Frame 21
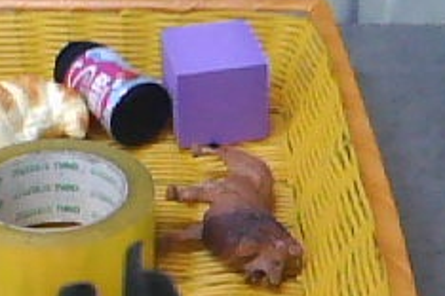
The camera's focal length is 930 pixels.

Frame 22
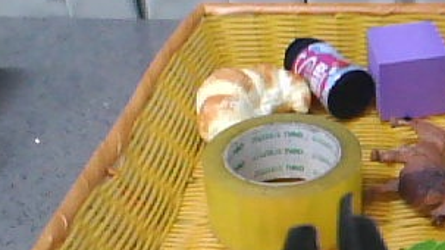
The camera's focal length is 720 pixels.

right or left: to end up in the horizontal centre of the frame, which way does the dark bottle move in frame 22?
left

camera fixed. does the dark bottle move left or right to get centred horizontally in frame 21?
right

